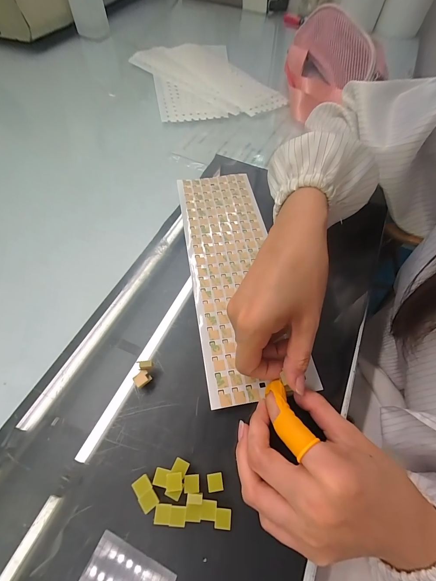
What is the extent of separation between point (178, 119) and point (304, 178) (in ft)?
1.01

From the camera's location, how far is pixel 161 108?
1.493ft

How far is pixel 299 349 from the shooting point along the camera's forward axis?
18.1 cm

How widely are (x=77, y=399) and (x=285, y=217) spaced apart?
0.98 meters

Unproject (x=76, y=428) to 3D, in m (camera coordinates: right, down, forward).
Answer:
(-0.487, 0.480, 0.847)

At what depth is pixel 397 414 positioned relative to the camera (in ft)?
0.76

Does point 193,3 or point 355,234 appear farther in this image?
point 193,3

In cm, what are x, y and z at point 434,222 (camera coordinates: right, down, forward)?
(23.1, -7.1, 27.9)

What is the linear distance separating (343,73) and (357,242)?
355 mm

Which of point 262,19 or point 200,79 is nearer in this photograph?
point 200,79

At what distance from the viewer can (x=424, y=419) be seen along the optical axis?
0.657ft

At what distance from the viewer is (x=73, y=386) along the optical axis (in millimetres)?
885

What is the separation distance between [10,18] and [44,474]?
110.9 cm

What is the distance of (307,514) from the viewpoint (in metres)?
0.14

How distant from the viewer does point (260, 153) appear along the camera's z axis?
396 mm

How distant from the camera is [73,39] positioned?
580mm

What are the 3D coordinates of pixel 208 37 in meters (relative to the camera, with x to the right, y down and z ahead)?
(-0.025, -0.647, 0.707)

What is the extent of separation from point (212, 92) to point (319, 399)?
1.712ft

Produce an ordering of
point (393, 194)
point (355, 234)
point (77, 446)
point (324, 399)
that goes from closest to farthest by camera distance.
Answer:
point (324, 399) < point (393, 194) < point (355, 234) < point (77, 446)

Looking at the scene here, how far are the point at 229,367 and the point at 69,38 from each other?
2.495ft

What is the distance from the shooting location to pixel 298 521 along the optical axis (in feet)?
0.46

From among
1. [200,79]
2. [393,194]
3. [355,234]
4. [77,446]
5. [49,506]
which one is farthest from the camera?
[77,446]
